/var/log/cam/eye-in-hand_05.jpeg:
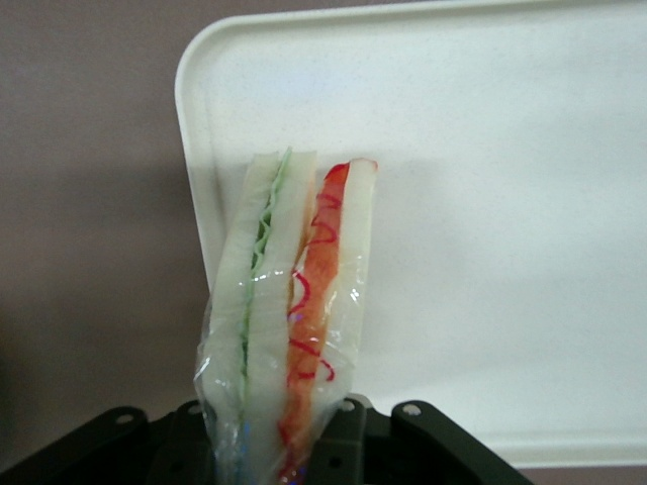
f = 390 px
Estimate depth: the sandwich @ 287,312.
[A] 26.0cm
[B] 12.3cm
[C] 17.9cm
[B]

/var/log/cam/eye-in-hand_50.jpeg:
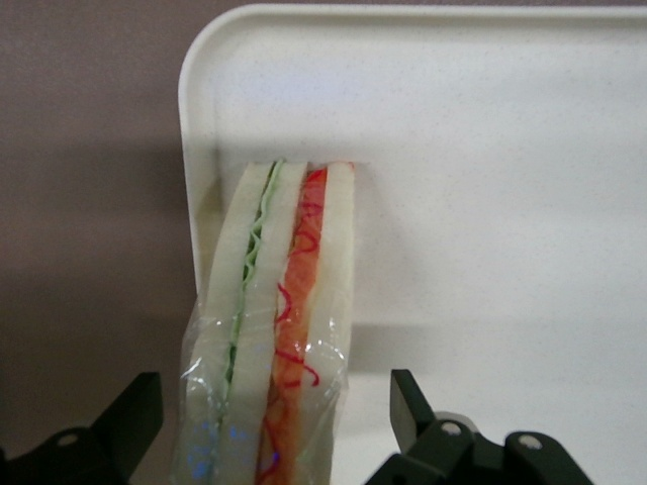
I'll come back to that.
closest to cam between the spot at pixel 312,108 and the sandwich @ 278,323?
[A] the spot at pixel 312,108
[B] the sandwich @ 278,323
[B]

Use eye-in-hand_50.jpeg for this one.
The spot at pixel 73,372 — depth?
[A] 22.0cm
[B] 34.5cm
[A]

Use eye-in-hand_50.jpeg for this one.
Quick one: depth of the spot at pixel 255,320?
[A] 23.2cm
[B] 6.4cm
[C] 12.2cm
[C]

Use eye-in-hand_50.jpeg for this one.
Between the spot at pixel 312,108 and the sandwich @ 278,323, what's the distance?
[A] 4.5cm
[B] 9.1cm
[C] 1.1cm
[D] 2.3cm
[B]

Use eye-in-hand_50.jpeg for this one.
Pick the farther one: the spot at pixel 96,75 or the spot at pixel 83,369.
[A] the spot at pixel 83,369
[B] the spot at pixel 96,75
[A]

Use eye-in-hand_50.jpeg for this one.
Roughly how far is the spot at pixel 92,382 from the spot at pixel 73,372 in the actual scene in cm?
1.2cm

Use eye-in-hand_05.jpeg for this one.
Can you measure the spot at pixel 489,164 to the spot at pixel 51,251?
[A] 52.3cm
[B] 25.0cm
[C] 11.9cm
[B]

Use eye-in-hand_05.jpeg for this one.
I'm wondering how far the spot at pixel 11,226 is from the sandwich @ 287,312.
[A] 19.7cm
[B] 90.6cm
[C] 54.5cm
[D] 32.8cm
[A]

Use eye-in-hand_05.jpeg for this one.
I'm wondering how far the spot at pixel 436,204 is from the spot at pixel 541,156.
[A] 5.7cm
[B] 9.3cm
[A]

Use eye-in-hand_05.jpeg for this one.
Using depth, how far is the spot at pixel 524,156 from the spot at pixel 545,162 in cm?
1.2cm

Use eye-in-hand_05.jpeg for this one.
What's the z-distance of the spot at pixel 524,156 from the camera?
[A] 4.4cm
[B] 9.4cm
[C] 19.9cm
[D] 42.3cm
[C]

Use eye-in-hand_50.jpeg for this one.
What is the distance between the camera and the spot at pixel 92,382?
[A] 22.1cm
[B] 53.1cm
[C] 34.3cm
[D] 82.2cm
[A]

